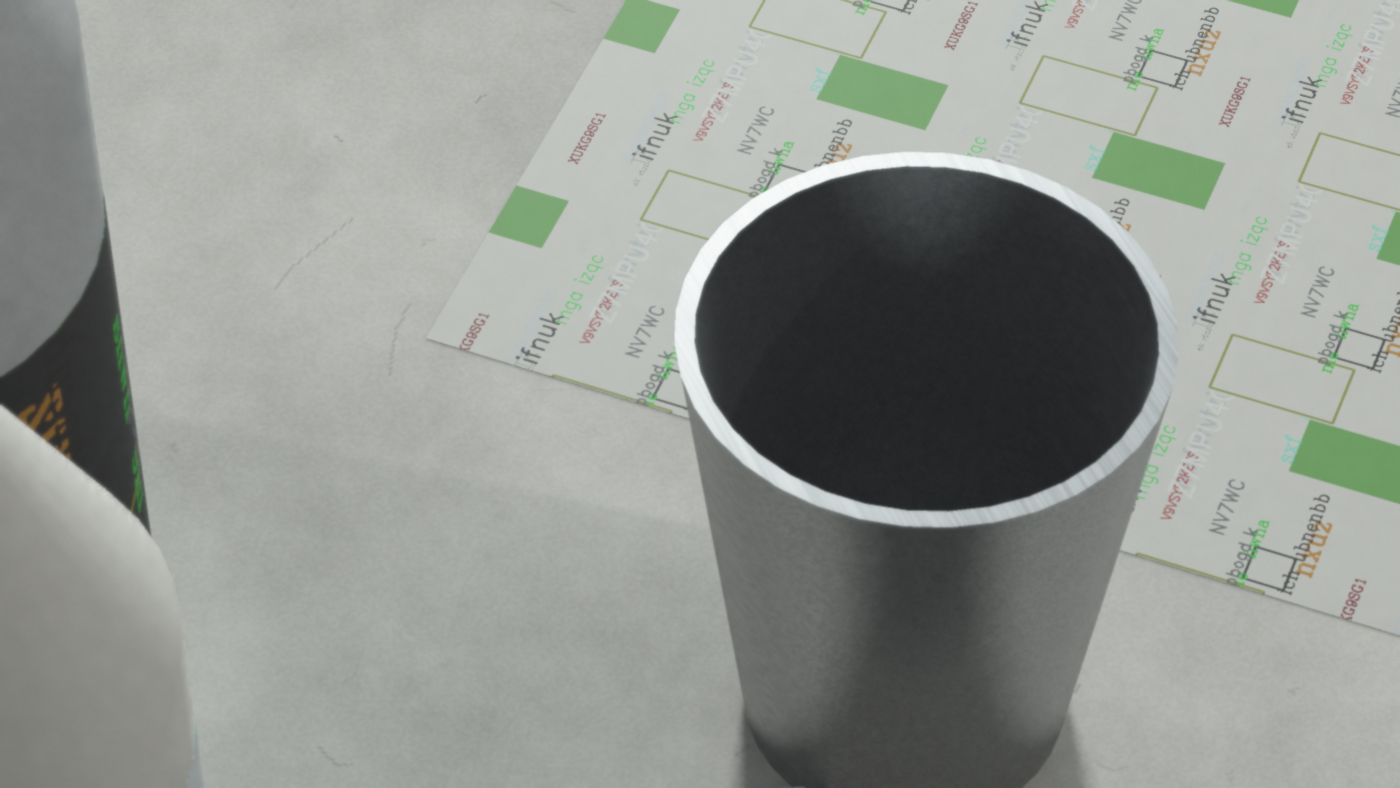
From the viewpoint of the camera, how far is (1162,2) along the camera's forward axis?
34.78 inches

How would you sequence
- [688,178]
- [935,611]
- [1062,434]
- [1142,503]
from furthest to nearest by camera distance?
[688,178] → [1142,503] → [1062,434] → [935,611]

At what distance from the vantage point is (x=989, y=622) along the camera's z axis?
702mm

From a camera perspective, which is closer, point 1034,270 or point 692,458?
point 1034,270

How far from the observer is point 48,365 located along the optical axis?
627 millimetres

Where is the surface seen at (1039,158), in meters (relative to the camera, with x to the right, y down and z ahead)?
(0.064, -0.045, 0.855)

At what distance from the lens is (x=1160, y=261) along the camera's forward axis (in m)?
0.838

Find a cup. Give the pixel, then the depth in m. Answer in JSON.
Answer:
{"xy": [919, 402], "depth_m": 0.759}

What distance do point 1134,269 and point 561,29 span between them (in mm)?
199

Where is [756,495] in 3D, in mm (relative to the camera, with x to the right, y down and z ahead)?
(9, 15, 689)

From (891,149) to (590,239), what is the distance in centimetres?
6.1

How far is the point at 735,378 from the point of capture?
0.731 m

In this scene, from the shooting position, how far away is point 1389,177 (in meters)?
0.852

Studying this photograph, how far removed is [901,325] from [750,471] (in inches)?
2.85

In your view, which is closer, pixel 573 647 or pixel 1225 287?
pixel 573 647

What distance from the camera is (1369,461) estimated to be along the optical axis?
806 millimetres

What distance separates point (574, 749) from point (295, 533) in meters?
0.069

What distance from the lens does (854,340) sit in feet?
2.454
